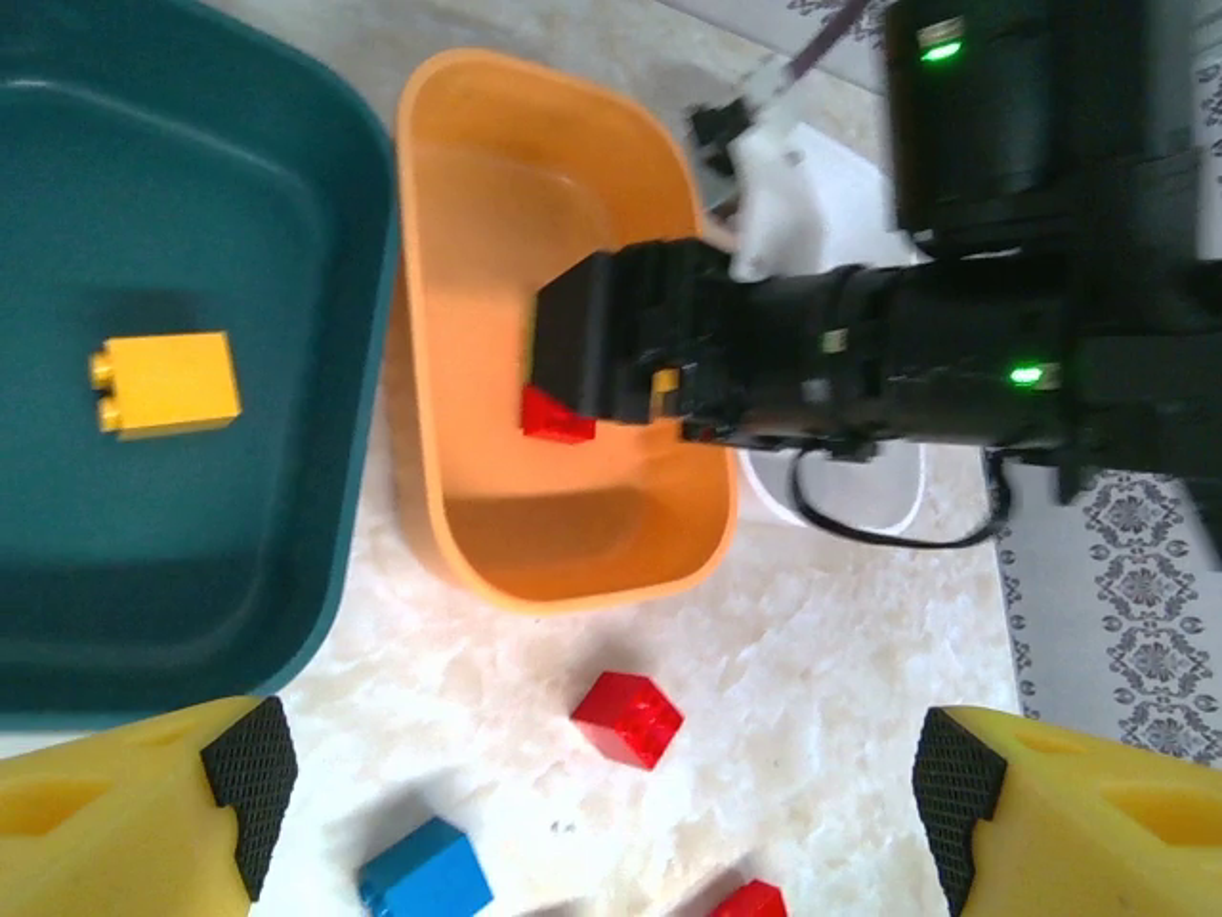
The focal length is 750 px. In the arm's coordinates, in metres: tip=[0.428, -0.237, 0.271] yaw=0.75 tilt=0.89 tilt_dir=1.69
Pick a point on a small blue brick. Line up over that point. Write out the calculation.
Small blue brick: at (430, 877)
Where the gripper would land: (253, 672)
Gap right in the image ≈ 0.077 m
Gap up in the image ≈ -0.081 m
Image right, in the arm's axes = (cos(yaw), sin(yaw)) = (cos(0.75), sin(0.75)) = (0.732, 0.682)
Image up, in the arm's axes = (-sin(yaw), cos(yaw)) = (-0.682, 0.732)
Move = gap right * image right + gap up * image up = 0.077 * (0.732, 0.682) + (-0.081) * (-0.682, 0.732) = (0.112, -0.007) m
New position = tip + move = (0.428, -0.237) + (0.112, -0.007) = (0.540, -0.244) m
Distance to move = sqrt(0.112^2 + (-0.007)^2) = 0.112 m
Lined up already (within 0.02 m)? 0.112 >= 0.02, so no
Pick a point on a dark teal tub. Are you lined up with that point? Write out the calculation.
Dark teal tub: at (197, 180)
Where the gripper would land: (253, 672)
Gap right in the image ≈ -0.032 m
Gap up in the image ≈ 0.197 m
Image right, in the arm's axes = (cos(yaw), sin(yaw)) = (cos(0.75), sin(0.75)) = (0.732, 0.682)
Image up, in the arm's axes = (-sin(yaw), cos(yaw)) = (-0.682, 0.732)
Move = gap right * image right + gap up * image up = -0.032 * (0.732, 0.682) + 0.197 * (-0.682, 0.732) = (-0.158, 0.122) m
New position = tip + move = (0.428, -0.237) + (-0.158, 0.122) = (0.270, -0.115) m
Distance to move = sqrt((-0.158)^2 + 0.122^2) = 0.200 m
Lined up (within 0.02 m)? 0.200 >= 0.02, so no
